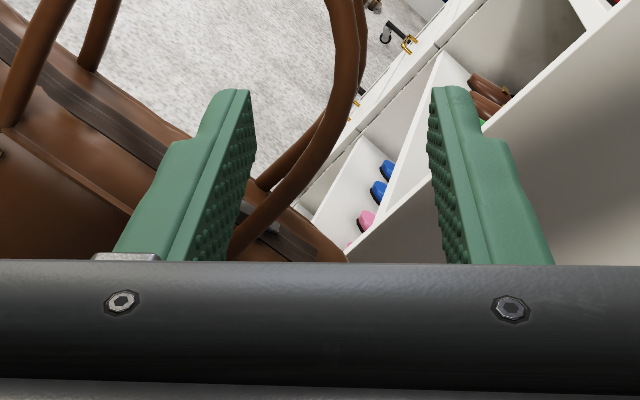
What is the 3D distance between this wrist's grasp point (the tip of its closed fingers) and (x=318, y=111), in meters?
1.784

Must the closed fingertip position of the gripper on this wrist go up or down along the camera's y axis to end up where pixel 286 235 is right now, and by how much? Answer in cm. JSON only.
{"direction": "down", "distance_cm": 4.3}

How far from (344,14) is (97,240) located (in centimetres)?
15.0

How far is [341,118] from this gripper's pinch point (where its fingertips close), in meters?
0.067

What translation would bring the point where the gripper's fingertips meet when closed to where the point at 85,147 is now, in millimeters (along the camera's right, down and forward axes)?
(-114, -1, 98)

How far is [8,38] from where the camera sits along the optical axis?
268 mm

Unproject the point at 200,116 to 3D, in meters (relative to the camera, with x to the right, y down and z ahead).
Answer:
(-0.315, -0.220, 1.480)

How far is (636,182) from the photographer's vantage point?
1.374ft

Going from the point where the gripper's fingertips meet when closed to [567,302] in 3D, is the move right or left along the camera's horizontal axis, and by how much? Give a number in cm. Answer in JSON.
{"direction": "right", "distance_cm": 2.5}

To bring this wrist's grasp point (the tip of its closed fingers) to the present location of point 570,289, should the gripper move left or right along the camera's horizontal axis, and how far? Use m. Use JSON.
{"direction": "right", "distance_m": 0.027}

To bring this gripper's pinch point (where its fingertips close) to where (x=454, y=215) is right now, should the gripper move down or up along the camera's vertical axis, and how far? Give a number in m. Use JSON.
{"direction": "down", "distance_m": 0.027}

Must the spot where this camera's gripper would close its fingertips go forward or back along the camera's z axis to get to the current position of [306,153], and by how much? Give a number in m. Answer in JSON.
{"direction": "forward", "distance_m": 0.074}

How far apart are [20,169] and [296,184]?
0.403 feet

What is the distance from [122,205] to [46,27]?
0.081 metres

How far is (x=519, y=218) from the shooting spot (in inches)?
4.12

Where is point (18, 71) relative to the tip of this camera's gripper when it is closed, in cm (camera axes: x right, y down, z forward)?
(-12.9, -2.9, 6.7)

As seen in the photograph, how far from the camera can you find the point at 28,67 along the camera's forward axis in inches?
9.01

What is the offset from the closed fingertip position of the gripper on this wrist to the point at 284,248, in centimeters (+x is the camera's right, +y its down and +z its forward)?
(-2.4, 4.9, 13.0)

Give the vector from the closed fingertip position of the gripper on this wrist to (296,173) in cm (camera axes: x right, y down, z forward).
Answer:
(-1.6, 1.2, 7.7)

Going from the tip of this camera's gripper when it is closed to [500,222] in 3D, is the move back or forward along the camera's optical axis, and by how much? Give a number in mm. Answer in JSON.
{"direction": "back", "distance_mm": 58}
